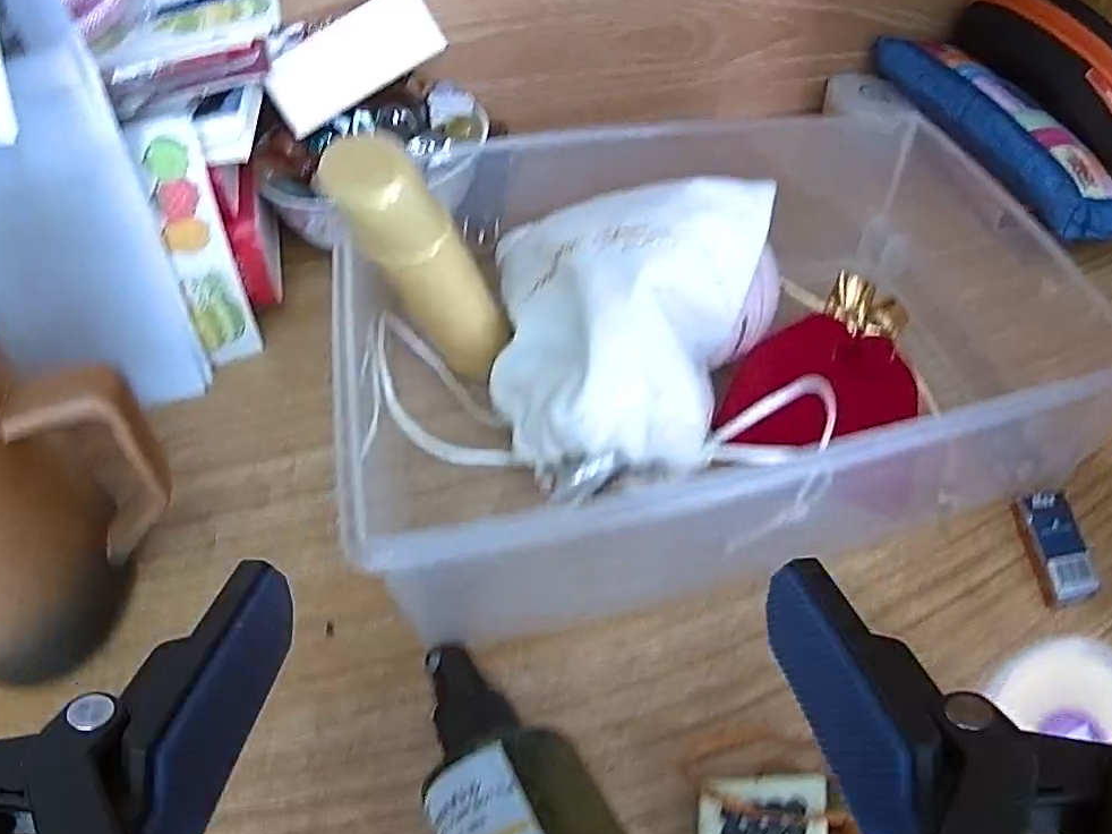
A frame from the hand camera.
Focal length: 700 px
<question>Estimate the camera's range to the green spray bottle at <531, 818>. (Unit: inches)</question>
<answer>It's about 5.0 inches away.</answer>
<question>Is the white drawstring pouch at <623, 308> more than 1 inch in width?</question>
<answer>Yes</answer>
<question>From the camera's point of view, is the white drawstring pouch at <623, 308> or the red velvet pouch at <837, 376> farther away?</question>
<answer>It would be the red velvet pouch.</answer>
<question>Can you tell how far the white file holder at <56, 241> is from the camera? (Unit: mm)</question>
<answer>The white file holder at <56, 241> sits about 206 millimetres away.</answer>
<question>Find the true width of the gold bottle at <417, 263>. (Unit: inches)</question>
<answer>Close to 1.1 inches.</answer>
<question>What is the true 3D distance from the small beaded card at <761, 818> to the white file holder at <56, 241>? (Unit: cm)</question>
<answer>Looks like 28.8 centimetres.</answer>
